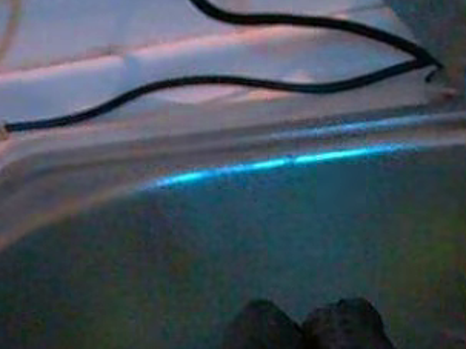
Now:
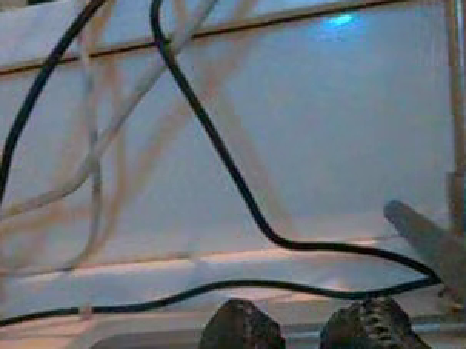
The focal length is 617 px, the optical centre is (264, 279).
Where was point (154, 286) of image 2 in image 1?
[78, 93]
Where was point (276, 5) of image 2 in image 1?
out of view
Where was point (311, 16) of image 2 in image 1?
out of view
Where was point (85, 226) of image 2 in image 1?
out of view
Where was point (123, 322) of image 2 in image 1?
[44, 139]
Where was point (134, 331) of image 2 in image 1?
[55, 148]
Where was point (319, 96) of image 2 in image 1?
out of view
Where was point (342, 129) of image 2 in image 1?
out of view
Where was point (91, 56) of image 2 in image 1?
out of view
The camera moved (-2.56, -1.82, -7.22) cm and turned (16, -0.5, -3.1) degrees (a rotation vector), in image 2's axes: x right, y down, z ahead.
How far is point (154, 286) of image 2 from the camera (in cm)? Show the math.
Match in image 1: (78, 93)
Lens distortion: small
With the camera's turn undone = (78, 93) rotated by (-16, 0.5, 3.1) degrees = (97, 262)
Parallax in x = 97 − 154 = -57 px
Pixels from centre = 97 − 264 = -167 px
Depth = (focal length × move right − pixels from centre × move ahead) / parallax = (617 × (-2.56) − (-167) × (-7.22)) / (-57) = (-1579.52 − 1205.74) / (-57) = -2785.26 / (-57) = 48.9 cm
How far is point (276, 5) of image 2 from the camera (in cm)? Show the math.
Match in image 1: out of view, so can't triangulate
Depth by eye ≈ 40.1 cm
